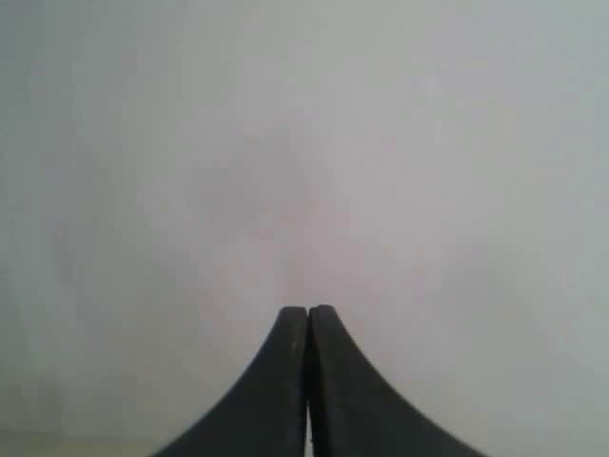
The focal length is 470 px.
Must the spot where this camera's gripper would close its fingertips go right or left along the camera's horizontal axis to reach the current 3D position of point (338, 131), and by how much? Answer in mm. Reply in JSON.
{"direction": "right", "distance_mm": 38}

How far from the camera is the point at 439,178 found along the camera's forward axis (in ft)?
1.731

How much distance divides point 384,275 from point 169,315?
27.0cm

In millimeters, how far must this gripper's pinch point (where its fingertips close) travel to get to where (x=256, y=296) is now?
462

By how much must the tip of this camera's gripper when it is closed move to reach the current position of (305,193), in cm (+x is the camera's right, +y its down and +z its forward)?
(0.2, -5.2, 42.3)

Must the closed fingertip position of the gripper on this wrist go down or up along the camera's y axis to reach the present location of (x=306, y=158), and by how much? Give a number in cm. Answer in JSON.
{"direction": "up", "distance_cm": 9.2}

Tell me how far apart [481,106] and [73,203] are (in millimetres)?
482

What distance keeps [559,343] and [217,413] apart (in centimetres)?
59.2

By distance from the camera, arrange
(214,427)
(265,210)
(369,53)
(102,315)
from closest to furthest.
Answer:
(214,427)
(369,53)
(265,210)
(102,315)

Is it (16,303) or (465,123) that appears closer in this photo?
(465,123)

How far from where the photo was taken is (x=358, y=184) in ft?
1.760

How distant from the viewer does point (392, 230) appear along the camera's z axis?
544 millimetres

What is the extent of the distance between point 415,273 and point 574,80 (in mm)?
266

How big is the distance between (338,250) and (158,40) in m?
0.312

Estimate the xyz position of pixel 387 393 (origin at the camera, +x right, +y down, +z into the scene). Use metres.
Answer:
(0.014, 0.031, 0.078)

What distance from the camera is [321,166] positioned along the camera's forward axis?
536mm

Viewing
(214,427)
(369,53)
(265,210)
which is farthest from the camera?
(265,210)

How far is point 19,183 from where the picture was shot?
0.567m

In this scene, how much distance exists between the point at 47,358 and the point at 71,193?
8.88 inches

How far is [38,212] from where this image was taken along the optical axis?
573 mm

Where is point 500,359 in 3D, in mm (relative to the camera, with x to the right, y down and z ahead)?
(237, 180, 567)

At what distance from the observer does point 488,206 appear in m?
0.530

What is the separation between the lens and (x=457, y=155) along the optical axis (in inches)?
20.51

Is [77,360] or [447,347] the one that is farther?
[77,360]

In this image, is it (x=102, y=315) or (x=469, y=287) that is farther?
(x=102, y=315)

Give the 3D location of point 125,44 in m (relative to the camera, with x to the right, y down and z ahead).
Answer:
(-0.197, -0.184, 0.526)

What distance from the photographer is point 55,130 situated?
0.551 m
